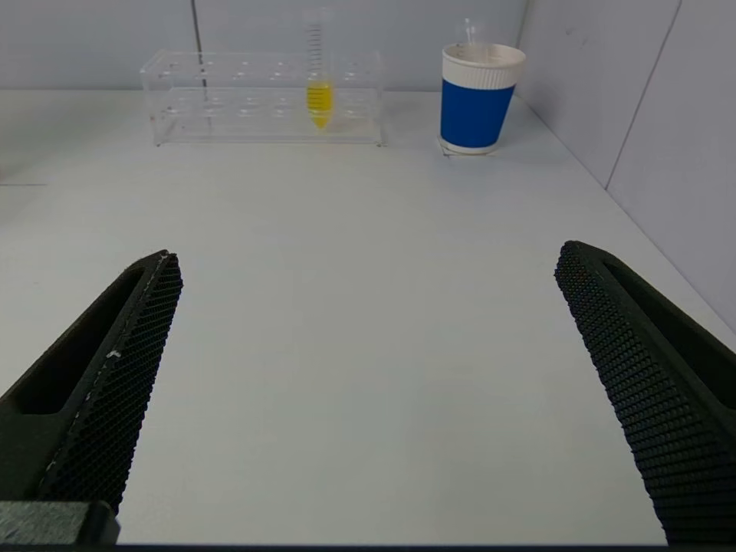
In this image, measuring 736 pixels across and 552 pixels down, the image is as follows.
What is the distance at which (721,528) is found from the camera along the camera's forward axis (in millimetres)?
74

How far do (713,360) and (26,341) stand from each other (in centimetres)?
32.3

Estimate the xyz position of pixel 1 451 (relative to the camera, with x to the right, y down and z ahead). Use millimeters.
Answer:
(-51, 25, 66)

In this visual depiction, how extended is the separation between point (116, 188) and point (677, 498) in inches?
17.82

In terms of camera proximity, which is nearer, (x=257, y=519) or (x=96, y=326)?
(x=96, y=326)

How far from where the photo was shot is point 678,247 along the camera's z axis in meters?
0.373

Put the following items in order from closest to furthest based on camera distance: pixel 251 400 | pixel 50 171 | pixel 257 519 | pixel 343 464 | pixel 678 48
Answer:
pixel 257 519, pixel 343 464, pixel 251 400, pixel 678 48, pixel 50 171

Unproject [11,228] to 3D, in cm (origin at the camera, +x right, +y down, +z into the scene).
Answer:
(-28.1, -3.8, 37.1)

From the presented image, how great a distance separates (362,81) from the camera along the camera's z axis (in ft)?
2.087

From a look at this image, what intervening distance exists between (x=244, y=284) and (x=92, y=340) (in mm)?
245

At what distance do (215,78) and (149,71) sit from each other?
16.5cm

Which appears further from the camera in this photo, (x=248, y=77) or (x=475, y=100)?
(x=248, y=77)

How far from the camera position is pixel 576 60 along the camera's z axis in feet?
1.701

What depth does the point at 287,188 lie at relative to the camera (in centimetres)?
44.3

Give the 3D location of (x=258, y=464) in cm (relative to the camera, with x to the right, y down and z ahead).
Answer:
(-5.1, 8.8, 22.9)

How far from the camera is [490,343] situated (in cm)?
30.2

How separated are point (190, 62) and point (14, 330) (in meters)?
0.451

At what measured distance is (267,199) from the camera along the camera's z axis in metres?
0.424

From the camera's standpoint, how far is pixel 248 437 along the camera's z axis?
240mm

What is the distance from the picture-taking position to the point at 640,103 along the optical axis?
0.417m

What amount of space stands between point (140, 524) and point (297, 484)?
6.8 centimetres

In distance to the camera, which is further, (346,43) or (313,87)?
(346,43)

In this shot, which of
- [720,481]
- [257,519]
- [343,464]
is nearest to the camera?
[720,481]
